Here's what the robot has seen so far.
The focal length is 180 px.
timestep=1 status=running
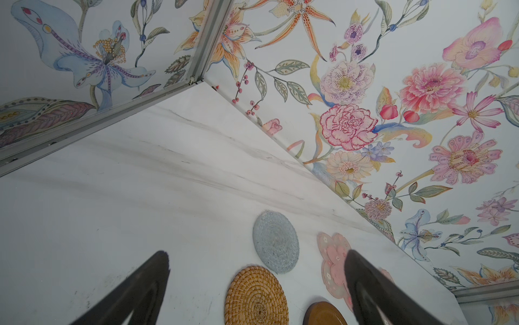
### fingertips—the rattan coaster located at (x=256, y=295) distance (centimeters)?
Around 22.4 cm

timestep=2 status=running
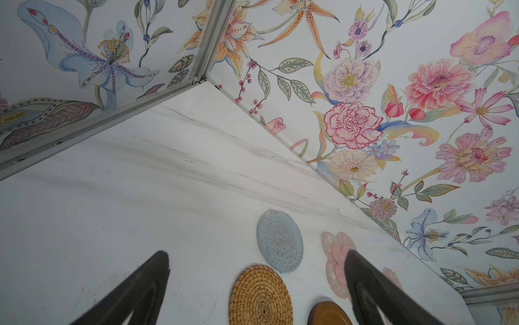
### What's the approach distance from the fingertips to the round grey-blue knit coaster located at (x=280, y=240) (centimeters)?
Around 18.1 cm

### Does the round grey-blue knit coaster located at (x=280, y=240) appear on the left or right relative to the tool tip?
Right

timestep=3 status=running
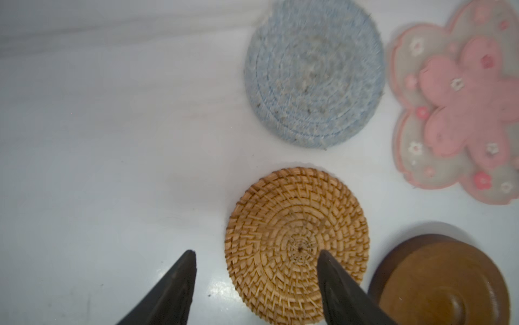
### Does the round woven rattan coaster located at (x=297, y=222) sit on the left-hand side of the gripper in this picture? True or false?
False

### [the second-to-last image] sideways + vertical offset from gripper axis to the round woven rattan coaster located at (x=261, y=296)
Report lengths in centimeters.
Right: 0.9 cm, down: 20.4 cm

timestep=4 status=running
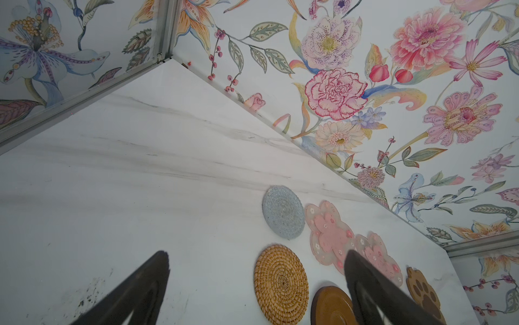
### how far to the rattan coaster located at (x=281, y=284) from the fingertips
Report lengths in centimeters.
Around 24.9 cm

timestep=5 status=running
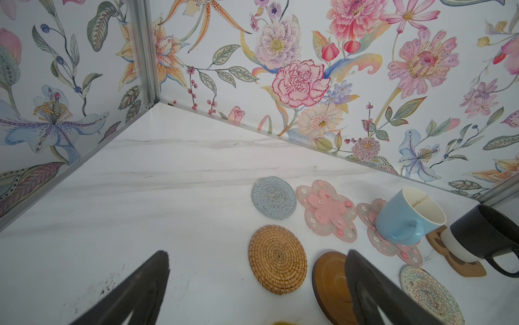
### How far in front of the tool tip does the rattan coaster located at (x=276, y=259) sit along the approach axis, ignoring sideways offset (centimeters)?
Around 14.9 cm

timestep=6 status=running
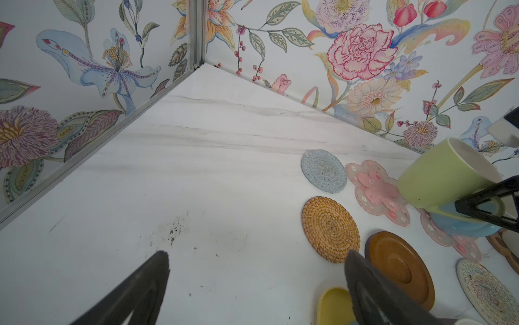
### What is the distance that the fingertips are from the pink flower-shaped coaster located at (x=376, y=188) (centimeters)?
Around 41.0 cm

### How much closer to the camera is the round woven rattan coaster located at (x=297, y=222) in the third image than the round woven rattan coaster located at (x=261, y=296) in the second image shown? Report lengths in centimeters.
13.8 cm

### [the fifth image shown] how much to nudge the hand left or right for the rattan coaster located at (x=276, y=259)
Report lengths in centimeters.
Right: 3.7 cm

